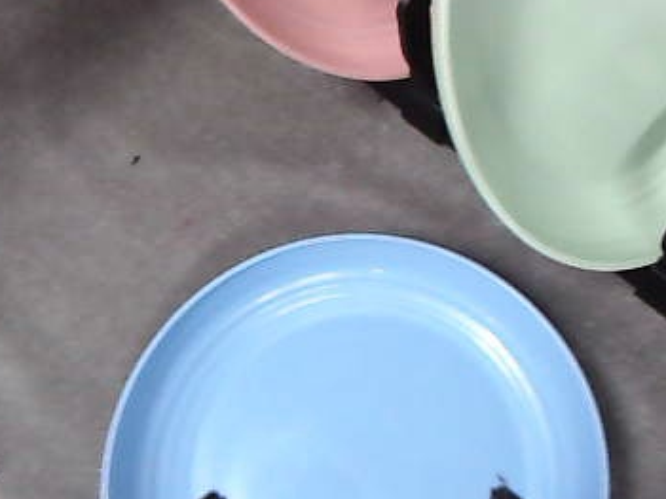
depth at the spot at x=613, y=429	34.8 cm.
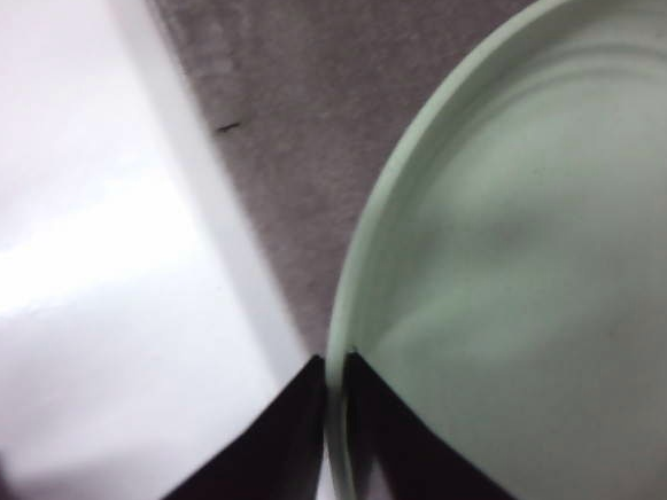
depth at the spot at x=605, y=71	12.5 cm.
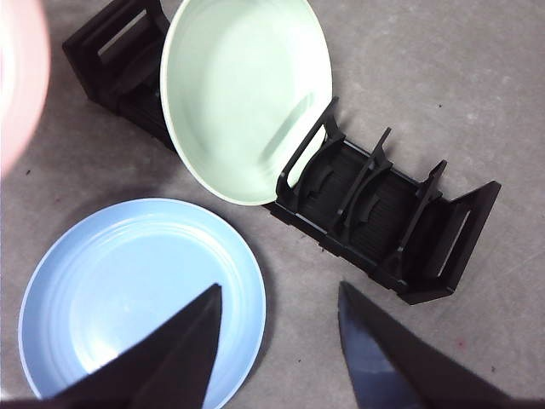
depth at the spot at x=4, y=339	32.5 cm.
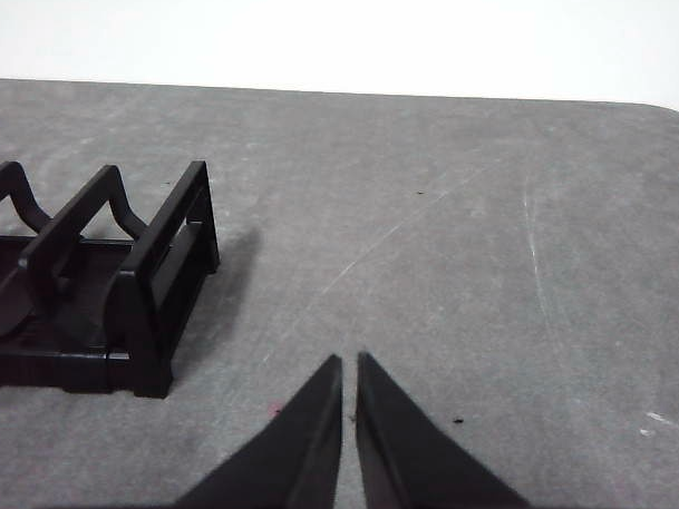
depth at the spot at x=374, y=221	40.7 cm.
